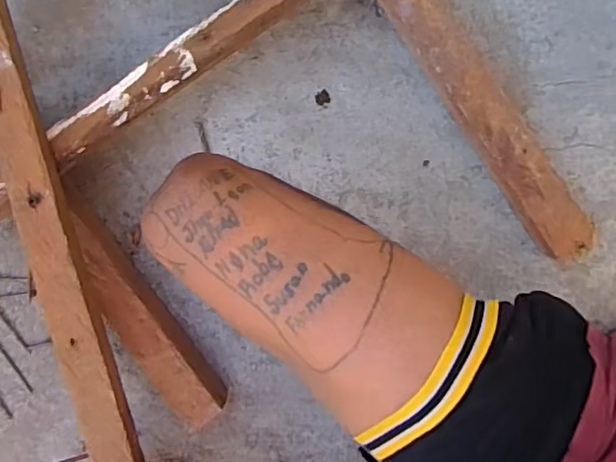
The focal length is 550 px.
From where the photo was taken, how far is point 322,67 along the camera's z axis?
0.632 m

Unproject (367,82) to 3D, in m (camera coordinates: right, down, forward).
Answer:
(0.065, -0.173, 0.635)

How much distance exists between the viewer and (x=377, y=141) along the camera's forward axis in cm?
64.4

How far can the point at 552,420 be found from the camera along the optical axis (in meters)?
0.408

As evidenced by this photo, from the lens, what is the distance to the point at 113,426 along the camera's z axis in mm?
588

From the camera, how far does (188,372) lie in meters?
0.636

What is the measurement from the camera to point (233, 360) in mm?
680

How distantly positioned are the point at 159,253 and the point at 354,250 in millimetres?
150

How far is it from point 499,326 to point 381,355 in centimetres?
9.0

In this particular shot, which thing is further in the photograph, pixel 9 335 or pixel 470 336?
pixel 9 335

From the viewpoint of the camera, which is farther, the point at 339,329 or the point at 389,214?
the point at 389,214

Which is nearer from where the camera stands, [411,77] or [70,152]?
[70,152]

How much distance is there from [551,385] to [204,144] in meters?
0.420

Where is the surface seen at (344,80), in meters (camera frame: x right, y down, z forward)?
(0.040, -0.175, 0.634)

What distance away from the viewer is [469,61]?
589 millimetres

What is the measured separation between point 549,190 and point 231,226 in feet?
1.198

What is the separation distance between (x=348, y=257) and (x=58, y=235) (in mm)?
316

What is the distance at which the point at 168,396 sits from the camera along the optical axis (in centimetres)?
64.7

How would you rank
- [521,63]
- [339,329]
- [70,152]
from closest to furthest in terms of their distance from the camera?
[339,329], [70,152], [521,63]

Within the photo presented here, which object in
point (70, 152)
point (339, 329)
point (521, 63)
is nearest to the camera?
point (339, 329)

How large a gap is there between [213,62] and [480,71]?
27.8 centimetres

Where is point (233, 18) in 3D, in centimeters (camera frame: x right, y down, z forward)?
(-7.7, -22.0, 54.8)

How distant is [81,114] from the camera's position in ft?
1.828
